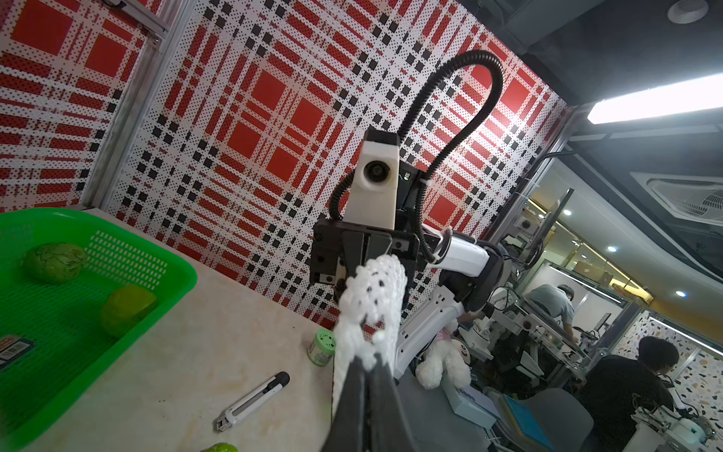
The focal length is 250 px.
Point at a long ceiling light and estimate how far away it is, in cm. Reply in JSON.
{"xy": [657, 98], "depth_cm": 53.9}
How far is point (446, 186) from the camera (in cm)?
77.7
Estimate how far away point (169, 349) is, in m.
0.45
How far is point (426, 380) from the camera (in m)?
0.79
